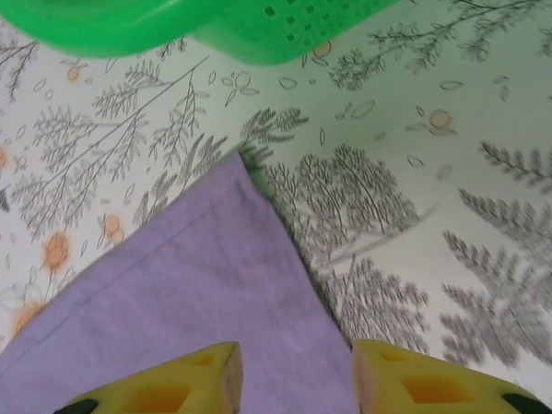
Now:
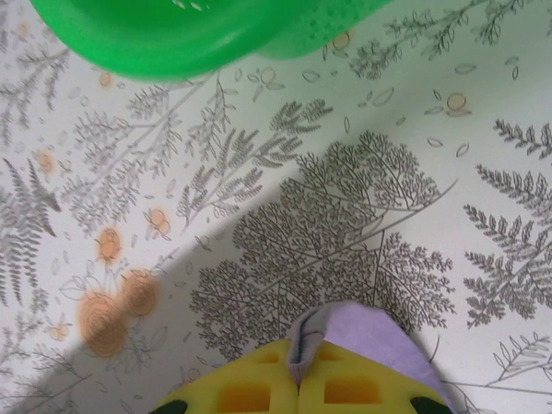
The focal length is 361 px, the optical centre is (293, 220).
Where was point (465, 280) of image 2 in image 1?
[442, 318]
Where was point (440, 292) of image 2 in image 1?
[413, 329]
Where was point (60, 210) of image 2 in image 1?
[9, 209]
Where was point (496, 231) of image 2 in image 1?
[477, 264]
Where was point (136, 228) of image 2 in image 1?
[88, 234]
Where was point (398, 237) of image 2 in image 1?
[370, 263]
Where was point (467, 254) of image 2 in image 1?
[445, 287]
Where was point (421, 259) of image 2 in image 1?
[394, 290]
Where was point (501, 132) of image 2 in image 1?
[487, 155]
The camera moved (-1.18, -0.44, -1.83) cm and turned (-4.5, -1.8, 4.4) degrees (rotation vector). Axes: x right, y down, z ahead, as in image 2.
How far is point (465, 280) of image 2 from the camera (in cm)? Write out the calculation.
In image 1: (442, 318)
Lens distortion: small
Without the rotation = (442, 318) rotated by (4.5, 1.8, -4.4) degrees = (459, 277)
Disparity in x = 459 - 465 = -6 px, too small to triangulate
Depth: about 16.1 cm
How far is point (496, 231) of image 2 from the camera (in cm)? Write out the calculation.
In image 1: (477, 264)
Lens distortion: small
Without the rotation = (477, 264) rotated by (4.5, 1.8, -4.4) degrees = (492, 221)
Disparity in y = 221 - 231 = -10 px
Pixels from centre = 221 - 220 = 1 px
Depth = (focal length * move down - pixels from centre * move ahead) / disparity = (361 * (-0.44) - 1 * (-1.83)) / (-10) = (-158.84 - (-1.83)) / (-10) = -157.01 / (-10) = 15.7 cm
